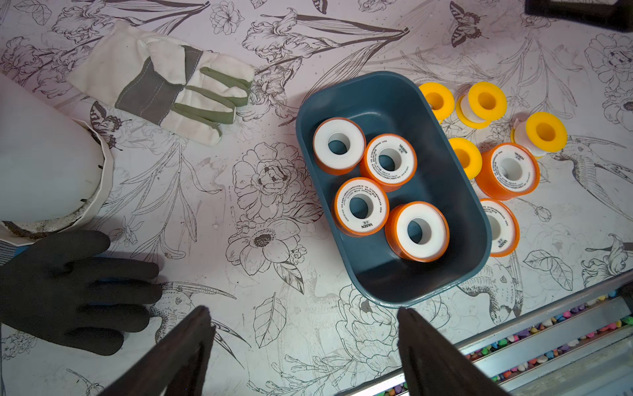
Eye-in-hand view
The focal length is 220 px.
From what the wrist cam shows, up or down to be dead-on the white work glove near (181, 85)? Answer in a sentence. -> For pointing at the white work glove near (181, 85), the required shift in the wrist image is up.
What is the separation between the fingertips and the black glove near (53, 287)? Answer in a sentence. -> Measured from the fingertips, the black glove near (53, 287) is 0.324 metres away.
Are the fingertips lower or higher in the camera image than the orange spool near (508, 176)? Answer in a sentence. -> In the camera image, the fingertips appear lower than the orange spool near (508, 176).
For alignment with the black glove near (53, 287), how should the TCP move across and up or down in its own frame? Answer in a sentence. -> Aligning the claw with the black glove near (53, 287) in the gripper's frame takes 0.282 metres left and 0.112 metres down.
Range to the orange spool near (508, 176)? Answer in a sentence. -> Relative to the camera, the orange spool near (508, 176) sits at a depth of 0.323 metres.
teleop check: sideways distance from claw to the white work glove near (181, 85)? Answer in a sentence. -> The side offset from the fingertips to the white work glove near (181, 85) works out to 0.190 metres left.
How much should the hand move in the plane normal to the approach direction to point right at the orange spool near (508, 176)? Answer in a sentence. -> To line the gripper up with the orange spool near (508, 176) in its own frame, it should move 0.295 metres right and 0.036 metres down.
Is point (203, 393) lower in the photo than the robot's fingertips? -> Yes.
